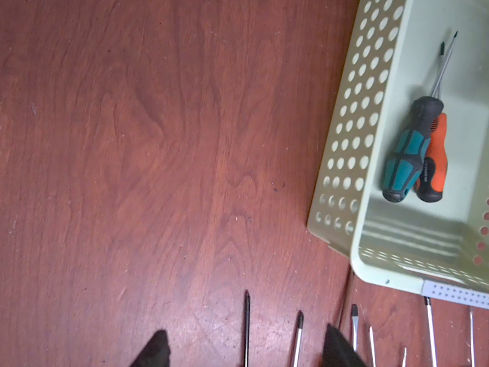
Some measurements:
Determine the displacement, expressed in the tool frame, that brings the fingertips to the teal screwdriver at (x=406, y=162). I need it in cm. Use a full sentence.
In the end effector's own frame, reaching the teal screwdriver at (x=406, y=162) takes a move of 14.2 cm right, 2.5 cm down and 17.7 cm forward.
